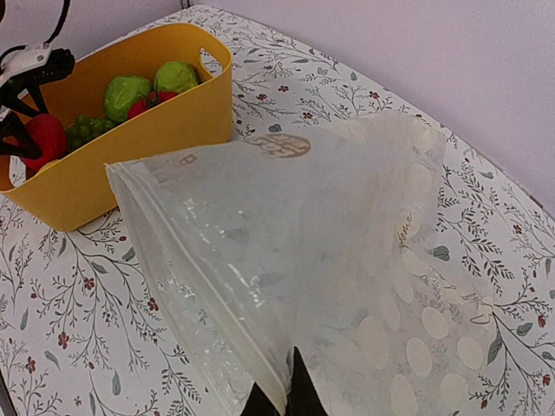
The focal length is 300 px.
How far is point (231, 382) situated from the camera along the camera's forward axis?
0.751ft

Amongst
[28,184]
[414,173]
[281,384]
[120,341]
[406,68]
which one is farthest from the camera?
[406,68]

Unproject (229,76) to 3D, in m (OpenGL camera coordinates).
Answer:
(-0.052, 0.137, -0.290)

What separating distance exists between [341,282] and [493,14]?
37.9cm

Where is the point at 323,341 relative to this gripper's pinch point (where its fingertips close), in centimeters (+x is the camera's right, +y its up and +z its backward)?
(3.8, -6.6, -14.5)

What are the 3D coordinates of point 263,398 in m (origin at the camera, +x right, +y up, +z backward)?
(-0.004, -0.048, -0.063)

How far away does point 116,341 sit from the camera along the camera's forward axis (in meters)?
0.25

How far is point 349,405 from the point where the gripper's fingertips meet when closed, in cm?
17.9

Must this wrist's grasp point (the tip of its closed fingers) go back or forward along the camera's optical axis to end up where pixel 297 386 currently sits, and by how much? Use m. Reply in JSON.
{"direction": "back", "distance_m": 0.026}

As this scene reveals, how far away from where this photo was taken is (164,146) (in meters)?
0.29

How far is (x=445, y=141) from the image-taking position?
38.4 cm

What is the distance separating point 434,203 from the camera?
327 mm

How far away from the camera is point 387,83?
1.502 ft

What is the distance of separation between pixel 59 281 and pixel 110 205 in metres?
0.12

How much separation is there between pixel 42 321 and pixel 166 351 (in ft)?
0.55

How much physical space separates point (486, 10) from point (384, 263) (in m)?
0.35

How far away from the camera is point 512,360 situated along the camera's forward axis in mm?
222

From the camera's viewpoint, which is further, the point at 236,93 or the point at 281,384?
the point at 236,93

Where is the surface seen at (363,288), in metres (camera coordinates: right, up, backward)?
(0.081, -0.078, -0.266)

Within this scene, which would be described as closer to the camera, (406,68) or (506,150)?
(506,150)

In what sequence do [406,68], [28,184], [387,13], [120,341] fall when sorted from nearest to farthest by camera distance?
[28,184] → [120,341] → [387,13] → [406,68]

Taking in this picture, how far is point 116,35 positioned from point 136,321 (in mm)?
763

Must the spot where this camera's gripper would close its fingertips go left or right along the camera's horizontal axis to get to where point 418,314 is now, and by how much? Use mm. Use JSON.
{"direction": "right", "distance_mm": 137}

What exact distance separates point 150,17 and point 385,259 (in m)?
0.86

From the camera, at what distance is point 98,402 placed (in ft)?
0.69

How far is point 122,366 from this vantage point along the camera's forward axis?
234mm

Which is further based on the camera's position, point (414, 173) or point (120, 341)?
point (414, 173)
